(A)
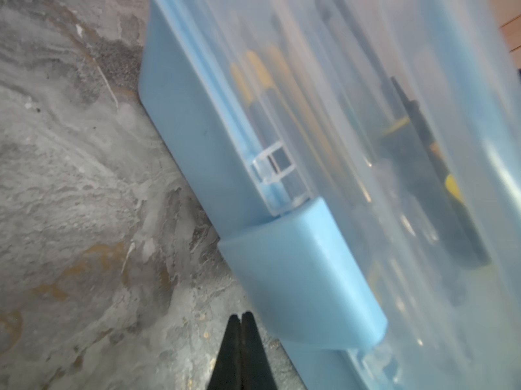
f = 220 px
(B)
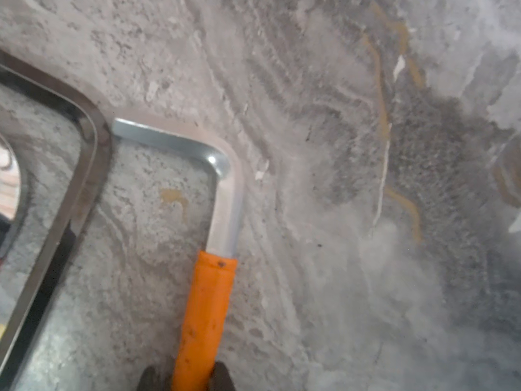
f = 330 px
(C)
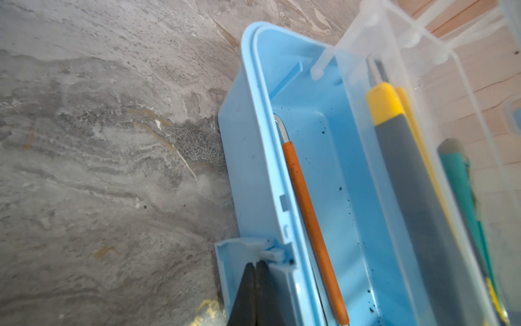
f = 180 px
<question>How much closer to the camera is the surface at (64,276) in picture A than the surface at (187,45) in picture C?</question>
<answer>2.6 inches.</answer>
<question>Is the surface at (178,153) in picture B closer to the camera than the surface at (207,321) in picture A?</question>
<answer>Yes.</answer>
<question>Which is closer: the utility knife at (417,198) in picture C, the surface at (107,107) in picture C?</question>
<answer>The utility knife at (417,198) in picture C.</answer>
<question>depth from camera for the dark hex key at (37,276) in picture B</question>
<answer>~3.2 inches.</answer>
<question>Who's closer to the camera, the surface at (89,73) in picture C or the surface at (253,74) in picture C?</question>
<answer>The surface at (253,74) in picture C.</answer>
